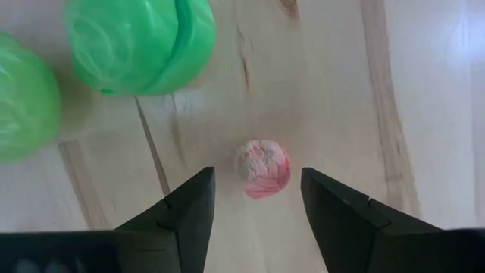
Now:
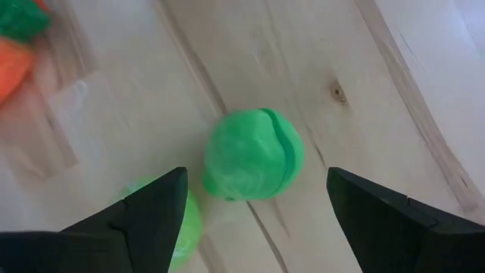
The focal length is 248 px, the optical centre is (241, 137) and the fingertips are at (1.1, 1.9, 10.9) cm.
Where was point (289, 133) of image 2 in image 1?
[195, 3]
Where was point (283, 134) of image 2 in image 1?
[183, 1]
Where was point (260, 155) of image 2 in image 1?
[140, 18]
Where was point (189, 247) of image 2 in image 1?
[16, 134]
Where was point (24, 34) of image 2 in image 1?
out of view
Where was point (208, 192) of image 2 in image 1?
[80, 79]
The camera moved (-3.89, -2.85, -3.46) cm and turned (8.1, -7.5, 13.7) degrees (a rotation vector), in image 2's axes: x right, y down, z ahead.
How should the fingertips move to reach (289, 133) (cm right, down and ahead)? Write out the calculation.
In image 1: (195, 3)
Lens distortion: small
With the camera's turn undone = (195, 3) rotated by (-8.1, 7.5, -13.7) degrees = (206, 57)
Disparity in x = 206 - 289 = -83 px
Pixels from centre = 206 - 241 = -35 px
Depth = (focal length · move right - pixels from centre · move ahead) / disparity = (248 · (-3.89) - (-35) · (-3.46)) / (-83) = (-964.72 - 121.1) / (-83) = -1085.82 / (-83) = 13.1 cm
Right of the camera = (x - centre x) · depth / focal length = (289 - 241) · 13.1 / 248 = 2.5 cm
Down from the camera = (y - centre y) · depth / focal length = (133 - 137) · 13.1 / 248 = -0.2 cm
From the fingertips = (right, down, depth) - fingertips = (2.5, -0.2, 13.1) - (1.1, 1.9, 10.9) = (1.4, -2.1, 2.2) cm
Between the fingers? no
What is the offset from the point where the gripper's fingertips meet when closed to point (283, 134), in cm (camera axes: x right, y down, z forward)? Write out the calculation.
In image 1: (183, 1)
Lens distortion: small
With the camera's turn undone = (183, 1) rotated by (-8.1, 7.5, -13.7) degrees = (195, 58)
Disparity in x = 195 - 283 = -88 px
Pixels from centre = 195 - 241 = -46 px
Depth = (focal length · move right - pixels from centre · move ahead) / disparity = (248 · (-3.89) - (-46) · (-3.46)) / (-88) = (-964.72 - 159.16) / (-88) = -1123.88 / (-88) = 12.8 cm
Right of the camera = (x - centre x) · depth / focal length = (283 - 241) · 12.8 / 248 = 2.2 cm
Down from the camera = (y - centre y) · depth / focal length = (134 - 137) · 12.8 / 248 = -0.2 cm
From the fingertips = (right, down, depth) - fingertips = (2.2, -0.2, 12.8) - (1.1, 1.9, 10.9) = (1.1, -2.1, 1.9) cm
Between the fingers? no
